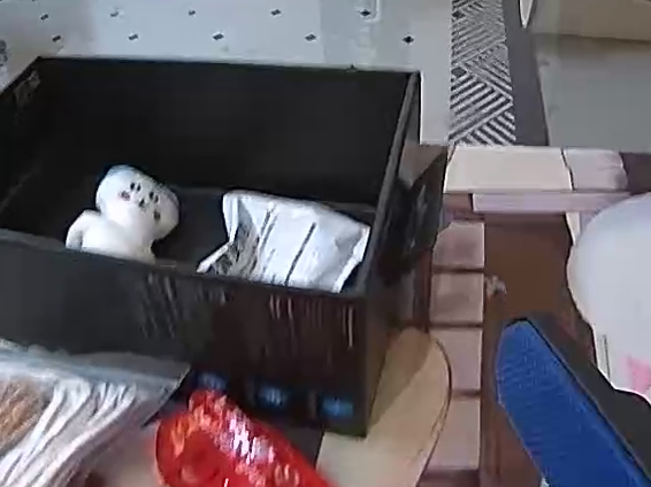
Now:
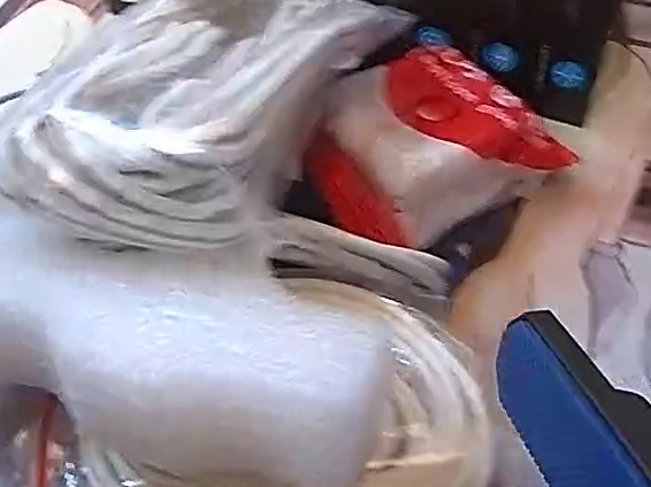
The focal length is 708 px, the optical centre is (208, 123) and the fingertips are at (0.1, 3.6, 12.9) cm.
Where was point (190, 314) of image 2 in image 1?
out of view
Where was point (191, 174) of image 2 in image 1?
out of view
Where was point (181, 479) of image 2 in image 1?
out of view
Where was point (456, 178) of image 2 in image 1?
out of view
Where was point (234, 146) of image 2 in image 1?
out of view
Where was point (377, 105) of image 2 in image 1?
[149, 463]
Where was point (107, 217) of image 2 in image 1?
out of view
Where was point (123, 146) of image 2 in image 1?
out of view
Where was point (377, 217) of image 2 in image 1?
out of view
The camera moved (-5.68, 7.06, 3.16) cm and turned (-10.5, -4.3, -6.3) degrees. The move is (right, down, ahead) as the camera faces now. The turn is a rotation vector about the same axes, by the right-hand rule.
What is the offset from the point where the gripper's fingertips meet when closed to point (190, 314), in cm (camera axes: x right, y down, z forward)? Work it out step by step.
In image 1: out of view, so can't triangulate
Depth by eye ≈ 11.2 cm
Right of the camera = (x - centre x) × depth / focal length = (190 - 208) × 11.2 / 708 = -0.3 cm
Down from the camera = (y - centre y) × depth / focal length = (314 - 123) × 11.2 / 708 = 3.0 cm
Offset = (right, down, depth) - fingertips = (-0.3, 3.0, 11.2) - (0.1, 3.6, 12.9) = (-0.4, -0.6, -1.7) cm
Between the fingers? yes
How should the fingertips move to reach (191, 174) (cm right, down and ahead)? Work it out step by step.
In image 1: out of view, so can't triangulate
Depth by eye ≈ 11.7 cm
Right of the camera = (x - centre x) × depth / focal length = (191 - 208) × 11.7 / 708 = -0.3 cm
Down from the camera = (y - centre y) × depth / focal length = (174 - 123) × 11.7 / 708 = 0.8 cm
Offset = (right, down, depth) - fingertips = (-0.3, 0.8, 11.7) - (0.1, 3.6, 12.9) = (-0.4, -2.8, -1.2) cm
Between the fingers? no
